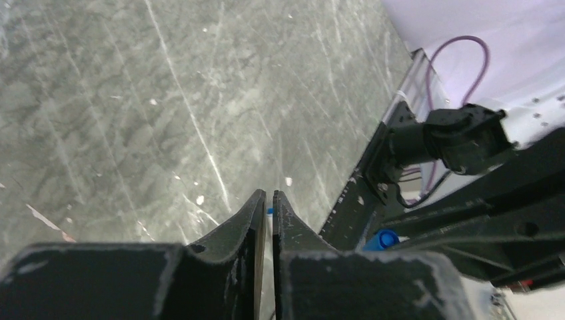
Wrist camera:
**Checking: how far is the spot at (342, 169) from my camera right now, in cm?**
38.8 cm.

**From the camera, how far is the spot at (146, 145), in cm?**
23.8 cm.

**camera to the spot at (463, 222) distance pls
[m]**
0.174 m.

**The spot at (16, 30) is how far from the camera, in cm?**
19.8 cm.

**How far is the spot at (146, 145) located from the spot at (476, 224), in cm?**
24.2 cm.

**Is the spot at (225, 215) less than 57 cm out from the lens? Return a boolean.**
True

